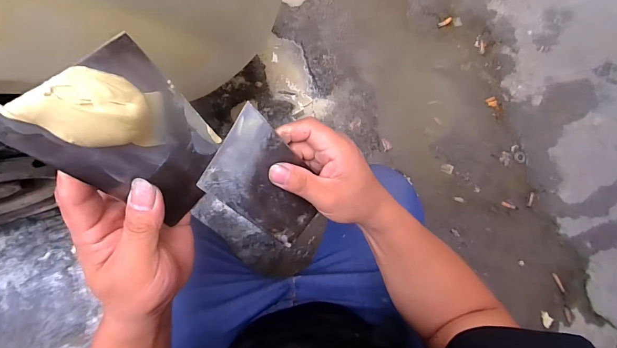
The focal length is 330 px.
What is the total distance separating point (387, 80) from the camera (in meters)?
0.99

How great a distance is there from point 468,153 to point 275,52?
0.62 metres

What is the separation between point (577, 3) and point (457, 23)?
1.036 ft

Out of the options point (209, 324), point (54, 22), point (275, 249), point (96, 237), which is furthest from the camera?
point (275, 249)

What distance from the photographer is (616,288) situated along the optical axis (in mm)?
976

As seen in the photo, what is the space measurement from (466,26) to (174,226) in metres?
1.10

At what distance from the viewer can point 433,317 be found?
0.36 metres

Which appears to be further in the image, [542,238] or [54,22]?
[542,238]

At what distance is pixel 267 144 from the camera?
0.918 ft

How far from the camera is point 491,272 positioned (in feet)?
3.15

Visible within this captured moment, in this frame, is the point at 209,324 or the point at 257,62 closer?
the point at 209,324

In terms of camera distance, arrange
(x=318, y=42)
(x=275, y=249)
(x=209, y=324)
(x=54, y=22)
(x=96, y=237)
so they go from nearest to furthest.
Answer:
(x=96, y=237) → (x=54, y=22) → (x=209, y=324) → (x=275, y=249) → (x=318, y=42)

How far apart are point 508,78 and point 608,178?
424mm

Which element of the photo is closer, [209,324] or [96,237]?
[96,237]

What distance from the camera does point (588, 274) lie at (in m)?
0.98

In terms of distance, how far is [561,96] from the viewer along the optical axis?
38.70 inches

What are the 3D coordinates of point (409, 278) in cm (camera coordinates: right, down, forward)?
(10.7, 11.1, 35.3)

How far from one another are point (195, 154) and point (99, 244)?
82 millimetres

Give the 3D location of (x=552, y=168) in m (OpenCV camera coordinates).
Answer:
(0.721, -0.015, 0.992)

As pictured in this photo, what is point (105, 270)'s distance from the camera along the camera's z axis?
0.21 metres

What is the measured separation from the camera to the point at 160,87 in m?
0.19

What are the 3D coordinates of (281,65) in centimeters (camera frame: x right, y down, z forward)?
(-7.5, -30.4, 94.1)

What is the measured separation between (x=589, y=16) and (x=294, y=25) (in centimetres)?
81.5
